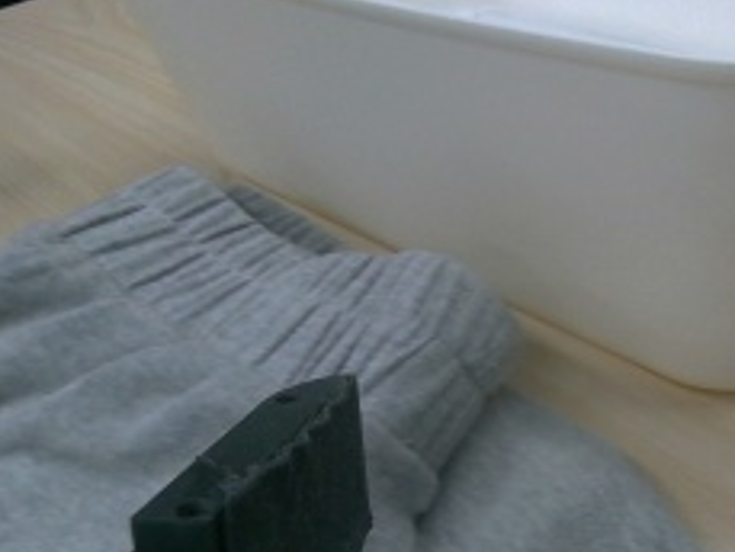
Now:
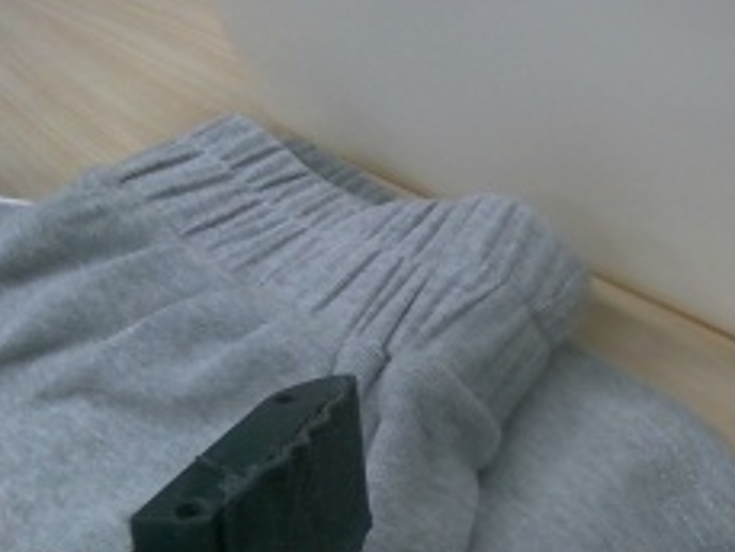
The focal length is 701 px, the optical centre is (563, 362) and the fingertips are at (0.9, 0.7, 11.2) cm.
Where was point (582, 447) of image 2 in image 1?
[514, 492]
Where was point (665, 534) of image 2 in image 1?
out of view
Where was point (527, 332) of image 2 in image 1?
[459, 383]
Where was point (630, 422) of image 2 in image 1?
[559, 466]
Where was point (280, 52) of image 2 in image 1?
[226, 102]
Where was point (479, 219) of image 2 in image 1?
[411, 277]
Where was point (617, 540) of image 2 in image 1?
out of view
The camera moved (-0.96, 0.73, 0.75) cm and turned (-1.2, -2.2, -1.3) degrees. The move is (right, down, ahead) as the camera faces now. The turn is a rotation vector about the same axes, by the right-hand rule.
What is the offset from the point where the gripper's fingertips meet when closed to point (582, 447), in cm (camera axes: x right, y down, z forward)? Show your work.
Match in image 1: (514, 492)
Lens distortion: small
Corrected for the turn = (514, 492) rotated by (1.2, 2.2, 1.3) degrees = (538, 476)
Shift in x = 538 - 582 = -44 px
Pixels from centre = 538 - 563 = -25 px
Depth = (focal length * move right - pixels from centre * move ahead) / shift = (701 * (-0.96) - (-25) * 0.75) / (-44) = (-672.96 - (-18.75)) / (-44) = -654.21 / (-44) = 14.9 cm
Right of the camera = (x - centre x) * depth / focal length = (582 - 563) * 14.9 / 701 = 0.4 cm
Down from the camera = (y - centre y) * depth / focal length = (447 - 362) * 14.9 / 701 = 1.8 cm
Offset = (right, down, depth) - fingertips = (0.4, 1.8, 14.9) - (0.9, 0.7, 11.2) = (-0.5, 1.1, 3.7) cm
Would closing now pinch that exact spot? no
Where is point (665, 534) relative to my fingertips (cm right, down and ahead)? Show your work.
Match in image 1: out of view, so can't triangulate
Depth by eye ≈ 13.2 cm
Right of the camera = (x - centre x) * depth / focal length = (665 - 563) * 13.2 / 701 = 1.9 cm
Down from the camera = (y - centre y) * depth / focal length = (534 - 362) * 13.2 / 701 = 3.2 cm
Offset = (right, down, depth) - fingertips = (1.9, 3.2, 13.2) - (0.9, 0.7, 11.2) = (1.0, 2.5, 2.0) cm
Would closing now pinch that exact spot? no
